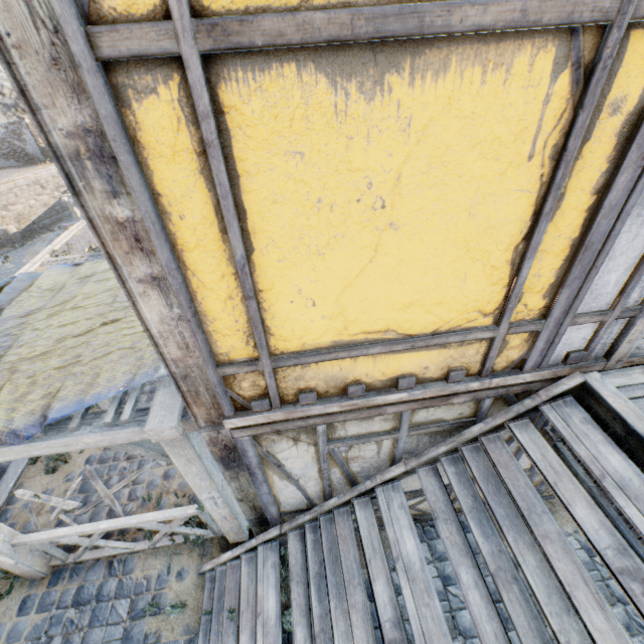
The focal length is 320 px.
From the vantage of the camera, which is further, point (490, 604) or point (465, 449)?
point (465, 449)

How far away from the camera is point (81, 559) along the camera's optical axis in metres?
4.51

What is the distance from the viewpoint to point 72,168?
4.71 ft

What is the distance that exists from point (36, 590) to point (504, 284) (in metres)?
6.75

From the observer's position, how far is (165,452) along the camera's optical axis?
3139 millimetres

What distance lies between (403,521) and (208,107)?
355 cm

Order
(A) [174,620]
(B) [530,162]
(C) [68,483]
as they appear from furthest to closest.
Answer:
(C) [68,483]
(A) [174,620]
(B) [530,162]

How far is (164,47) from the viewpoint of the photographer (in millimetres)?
1211

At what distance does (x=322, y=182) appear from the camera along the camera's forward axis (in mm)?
1622

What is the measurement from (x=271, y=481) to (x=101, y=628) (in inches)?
123

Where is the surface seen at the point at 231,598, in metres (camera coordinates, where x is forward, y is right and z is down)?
(3.88, -1.08, 3.32)

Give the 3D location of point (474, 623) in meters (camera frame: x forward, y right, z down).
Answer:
(2.37, 1.12, 2.22)

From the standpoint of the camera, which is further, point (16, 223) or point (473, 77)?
point (16, 223)

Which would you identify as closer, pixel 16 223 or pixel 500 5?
pixel 500 5

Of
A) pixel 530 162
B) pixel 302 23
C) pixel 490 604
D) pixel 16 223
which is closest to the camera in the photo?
pixel 302 23

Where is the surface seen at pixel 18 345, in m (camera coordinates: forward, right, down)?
(3.45, -3.25, 0.25)

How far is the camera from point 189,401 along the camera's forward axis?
98.3 inches

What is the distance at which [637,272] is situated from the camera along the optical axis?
7.41 feet

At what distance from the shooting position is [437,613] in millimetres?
2568

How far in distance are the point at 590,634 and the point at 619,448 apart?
1.22 metres

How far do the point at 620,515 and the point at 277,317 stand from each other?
10.6 ft

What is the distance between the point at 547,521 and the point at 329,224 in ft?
8.91

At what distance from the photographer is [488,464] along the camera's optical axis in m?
2.92
